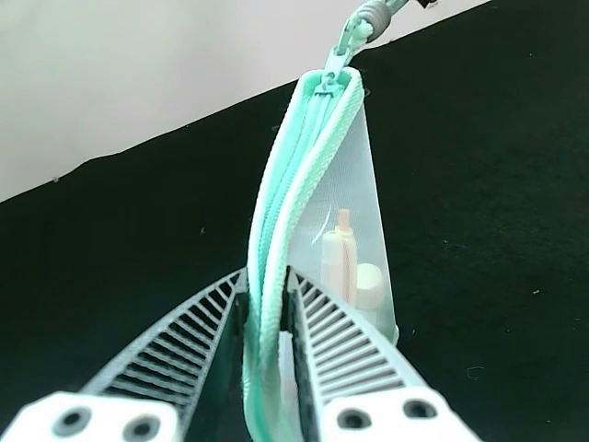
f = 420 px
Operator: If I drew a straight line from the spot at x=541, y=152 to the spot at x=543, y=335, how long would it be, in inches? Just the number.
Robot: 7.3
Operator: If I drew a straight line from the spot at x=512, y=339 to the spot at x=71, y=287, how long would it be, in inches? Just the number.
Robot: 16.1
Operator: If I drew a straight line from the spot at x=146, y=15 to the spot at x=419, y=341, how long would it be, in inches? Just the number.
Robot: 16.9
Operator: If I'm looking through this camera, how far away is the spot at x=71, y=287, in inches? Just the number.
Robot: 17.3
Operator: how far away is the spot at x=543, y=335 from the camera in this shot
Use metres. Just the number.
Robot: 0.298
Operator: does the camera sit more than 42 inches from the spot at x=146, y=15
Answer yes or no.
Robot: No.
